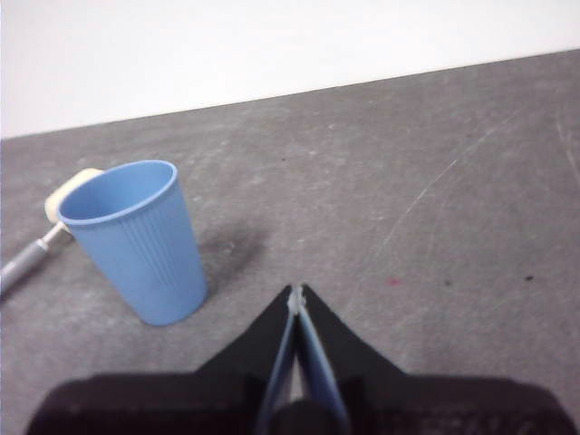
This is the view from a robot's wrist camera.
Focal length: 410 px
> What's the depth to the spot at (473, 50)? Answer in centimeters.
66.0 centimetres.
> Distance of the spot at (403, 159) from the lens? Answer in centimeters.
45.3 centimetres.
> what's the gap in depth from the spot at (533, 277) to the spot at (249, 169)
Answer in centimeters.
24.4 centimetres.
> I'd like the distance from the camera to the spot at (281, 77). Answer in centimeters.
73.4 centimetres.
